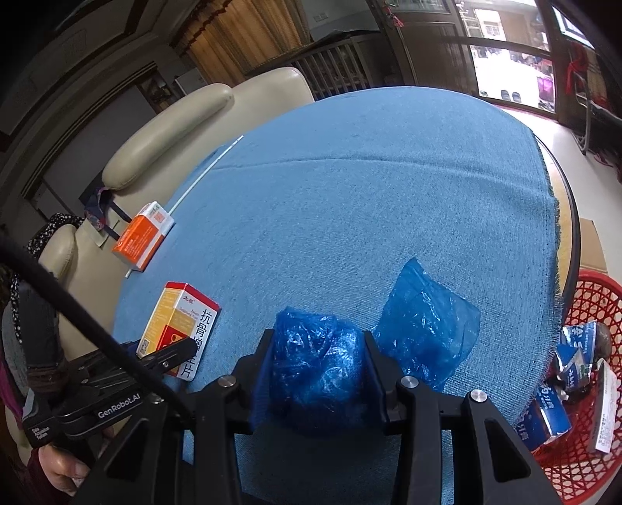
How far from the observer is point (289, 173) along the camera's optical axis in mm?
342

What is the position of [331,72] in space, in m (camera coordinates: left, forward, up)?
(-0.144, 1.543, 1.769)

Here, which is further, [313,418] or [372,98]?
[372,98]

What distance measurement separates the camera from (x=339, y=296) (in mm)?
179

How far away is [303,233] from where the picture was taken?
24.1 cm

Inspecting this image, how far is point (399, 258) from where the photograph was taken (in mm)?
177

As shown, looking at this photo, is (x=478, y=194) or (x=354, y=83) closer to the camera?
(x=478, y=194)

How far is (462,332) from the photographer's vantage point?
0.096 meters

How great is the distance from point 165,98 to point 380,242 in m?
4.907

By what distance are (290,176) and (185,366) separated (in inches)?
11.30

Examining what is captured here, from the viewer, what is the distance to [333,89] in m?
1.703

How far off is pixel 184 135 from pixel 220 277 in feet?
2.060

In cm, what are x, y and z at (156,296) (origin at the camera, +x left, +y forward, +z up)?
(23.9, 30.2, -3.4)

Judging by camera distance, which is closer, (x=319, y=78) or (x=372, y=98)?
(x=372, y=98)

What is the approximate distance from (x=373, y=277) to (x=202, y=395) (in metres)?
0.143

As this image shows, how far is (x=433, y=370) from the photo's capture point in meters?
0.096

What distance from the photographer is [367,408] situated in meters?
0.090

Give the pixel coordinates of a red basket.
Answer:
(583, 447)

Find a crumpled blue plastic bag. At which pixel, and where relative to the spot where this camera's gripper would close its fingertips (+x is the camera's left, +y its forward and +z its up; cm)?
(317,365), offset (0.0, -3.4, -0.2)
